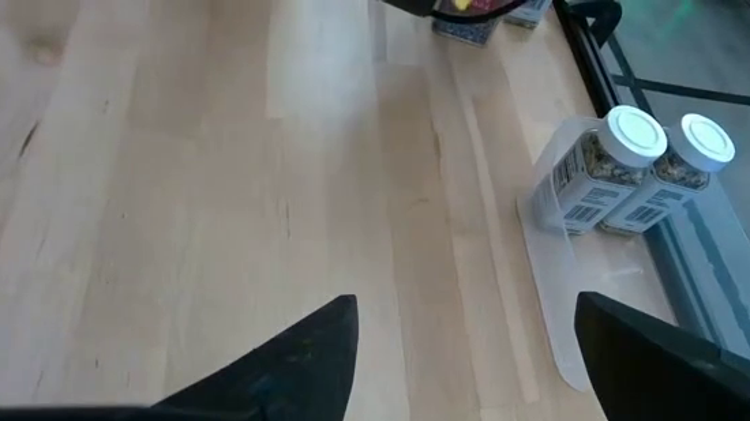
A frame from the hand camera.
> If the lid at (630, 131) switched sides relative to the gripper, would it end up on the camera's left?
Yes.
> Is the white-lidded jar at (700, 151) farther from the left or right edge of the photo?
Left.
